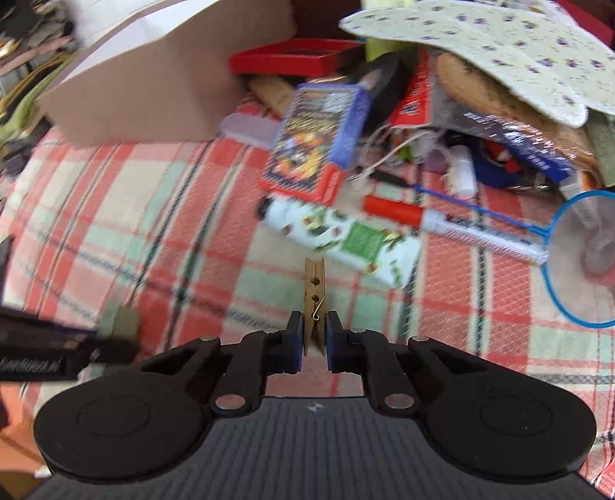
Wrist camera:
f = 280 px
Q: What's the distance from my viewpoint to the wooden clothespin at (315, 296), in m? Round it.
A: approximately 0.14 metres
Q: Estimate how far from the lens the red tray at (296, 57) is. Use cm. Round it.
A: approximately 21 centimetres
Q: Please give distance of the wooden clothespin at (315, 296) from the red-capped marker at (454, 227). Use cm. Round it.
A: approximately 10 centimetres
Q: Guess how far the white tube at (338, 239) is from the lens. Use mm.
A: approximately 186 millimetres
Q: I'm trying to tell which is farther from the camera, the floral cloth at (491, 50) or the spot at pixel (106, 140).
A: the spot at pixel (106, 140)
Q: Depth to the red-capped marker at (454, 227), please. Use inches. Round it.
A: approximately 7 inches
